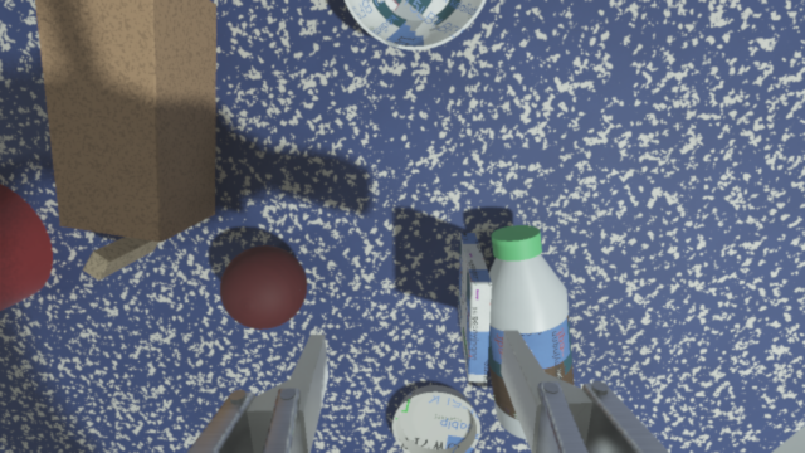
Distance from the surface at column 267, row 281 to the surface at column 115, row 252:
10.2 centimeters
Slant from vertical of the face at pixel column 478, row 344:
90 deg
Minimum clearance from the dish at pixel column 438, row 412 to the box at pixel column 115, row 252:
22.3 centimeters
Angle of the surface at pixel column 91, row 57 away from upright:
90 deg
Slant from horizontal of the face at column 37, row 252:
90 deg
